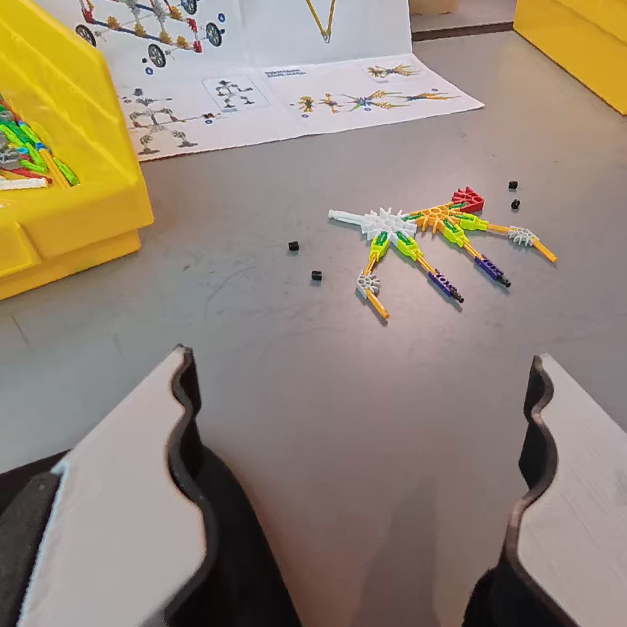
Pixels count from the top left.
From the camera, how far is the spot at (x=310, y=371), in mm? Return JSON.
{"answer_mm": 246}
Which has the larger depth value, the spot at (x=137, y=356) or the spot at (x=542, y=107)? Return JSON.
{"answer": "spot at (x=542, y=107)"}
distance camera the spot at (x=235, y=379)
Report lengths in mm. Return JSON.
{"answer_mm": 243}
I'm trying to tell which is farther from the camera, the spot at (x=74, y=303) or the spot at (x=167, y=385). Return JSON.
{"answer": "spot at (x=74, y=303)"}
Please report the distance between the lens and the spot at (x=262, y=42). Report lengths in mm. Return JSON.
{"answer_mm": 541}
